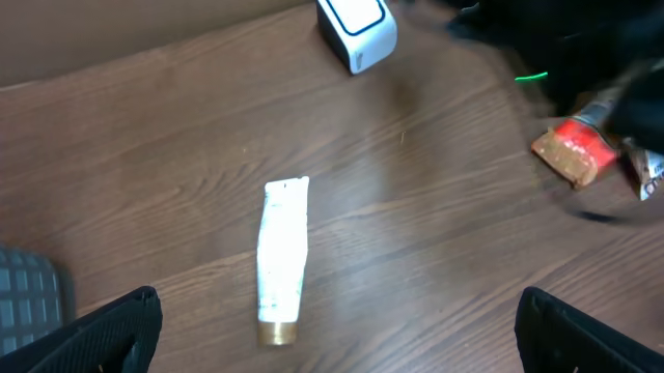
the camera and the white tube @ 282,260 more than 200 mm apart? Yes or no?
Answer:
Yes.
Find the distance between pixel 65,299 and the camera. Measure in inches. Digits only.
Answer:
17.8
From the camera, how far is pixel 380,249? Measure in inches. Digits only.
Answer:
18.6
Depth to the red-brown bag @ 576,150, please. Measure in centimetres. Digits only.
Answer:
47.9
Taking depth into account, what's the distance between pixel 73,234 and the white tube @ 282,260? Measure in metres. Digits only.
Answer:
0.315
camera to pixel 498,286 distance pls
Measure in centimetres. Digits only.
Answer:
45.8
